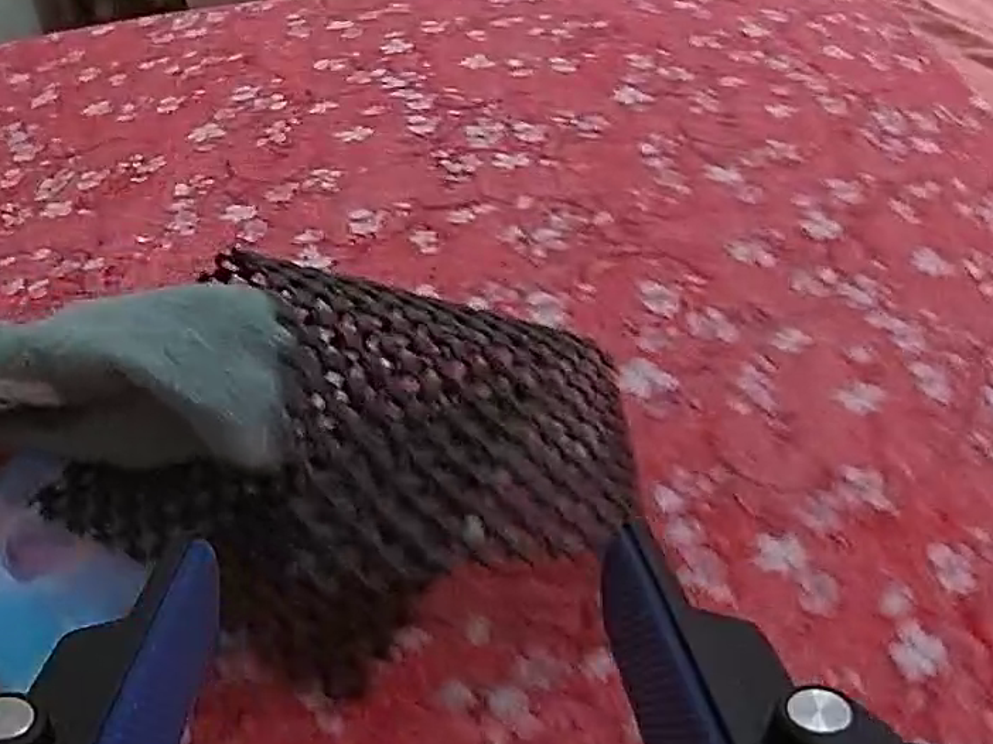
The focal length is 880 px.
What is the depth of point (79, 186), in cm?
28.5
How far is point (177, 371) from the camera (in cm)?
15.0
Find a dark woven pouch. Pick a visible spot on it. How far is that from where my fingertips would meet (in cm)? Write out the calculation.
Where the fingertips would meet: pixel (425, 569), depth ≈ 12.9 cm
Dark woven pouch: pixel (451, 432), depth ≈ 16.3 cm
Ahead = object depth - fingertip depth = 16.3 - 12.9 = 3.4 cm
Right of the fingertips ≈ 0.5 cm
Down from the fingertips ≈ -1.7 cm
Total distance = √(ahead² + right² + down²) = √(3.4² + 0.5² + (-1.7)²) = 3.8 cm
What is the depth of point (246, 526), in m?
0.149
